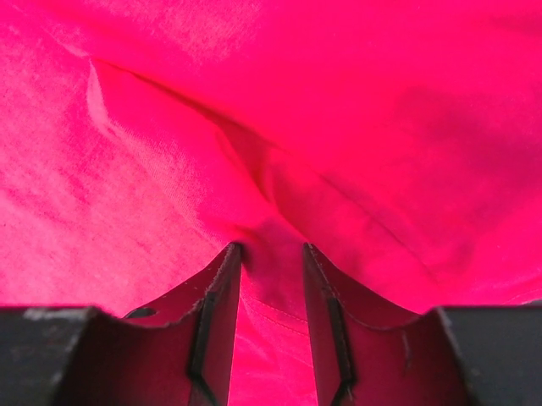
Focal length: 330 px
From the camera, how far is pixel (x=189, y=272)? 17.4 cm
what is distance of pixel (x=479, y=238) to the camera 15.8 cm
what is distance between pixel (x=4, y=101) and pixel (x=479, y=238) 22.1 cm
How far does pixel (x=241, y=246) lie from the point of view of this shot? 15.2 cm
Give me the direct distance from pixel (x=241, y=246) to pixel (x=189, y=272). 4.0 cm
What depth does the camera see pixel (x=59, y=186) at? 15.4 cm
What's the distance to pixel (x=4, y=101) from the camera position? 13.8 cm
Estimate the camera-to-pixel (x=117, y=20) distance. 12.2 cm
